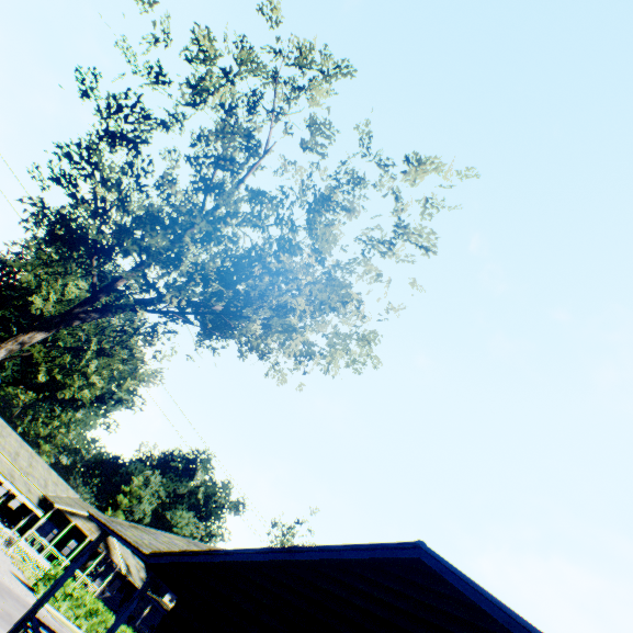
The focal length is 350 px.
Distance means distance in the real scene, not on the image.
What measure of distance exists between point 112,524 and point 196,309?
8.51 m

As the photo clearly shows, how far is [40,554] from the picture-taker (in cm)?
3278

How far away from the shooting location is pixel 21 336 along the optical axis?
998 centimetres

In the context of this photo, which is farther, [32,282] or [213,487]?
[213,487]

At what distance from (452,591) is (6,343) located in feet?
40.2

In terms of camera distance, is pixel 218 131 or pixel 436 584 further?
pixel 218 131

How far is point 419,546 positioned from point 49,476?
49980 mm

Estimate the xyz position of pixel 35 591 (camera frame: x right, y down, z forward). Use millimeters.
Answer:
(-21178, 20671, 25741)

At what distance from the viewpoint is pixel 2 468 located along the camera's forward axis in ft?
106

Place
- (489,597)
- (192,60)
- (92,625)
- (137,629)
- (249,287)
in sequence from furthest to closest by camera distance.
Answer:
(137,629), (92,625), (249,287), (192,60), (489,597)

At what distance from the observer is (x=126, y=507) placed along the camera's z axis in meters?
65.7

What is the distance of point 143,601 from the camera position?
45.9 m

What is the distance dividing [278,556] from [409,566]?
8.30ft

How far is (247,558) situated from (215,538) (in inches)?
3038

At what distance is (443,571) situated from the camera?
18.2 ft

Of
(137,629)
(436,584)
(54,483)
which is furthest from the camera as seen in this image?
(137,629)

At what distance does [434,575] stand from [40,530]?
153ft

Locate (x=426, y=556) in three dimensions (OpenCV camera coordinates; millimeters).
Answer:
(1780, 3923, 5825)

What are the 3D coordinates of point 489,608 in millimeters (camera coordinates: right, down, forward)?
(2368, 4002, 4923)

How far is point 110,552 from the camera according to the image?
37253 mm

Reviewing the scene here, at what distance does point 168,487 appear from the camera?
75028 millimetres

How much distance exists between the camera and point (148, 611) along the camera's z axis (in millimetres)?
46235

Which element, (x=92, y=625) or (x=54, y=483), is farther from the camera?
(x=54, y=483)
